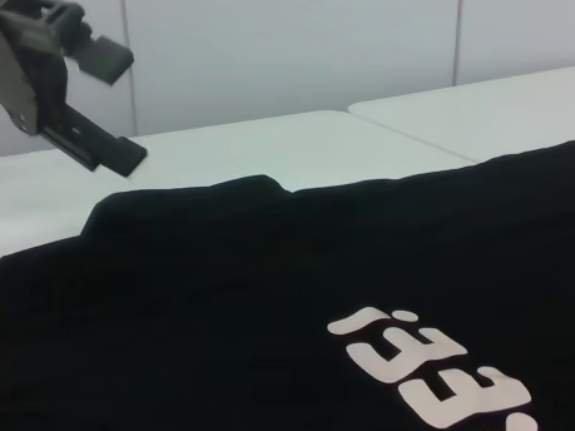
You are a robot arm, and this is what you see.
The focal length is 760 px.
Give an estimate of the distance between pixel [363, 360] and pixel [340, 44]. (in centimeters) Number only.
57.4

Does pixel [174, 411] lie beyond 58 centimetres of the camera?
No

How far is it from pixel [89, 302] over to pixel [64, 296]? (in centimeters) Number only.
1.8

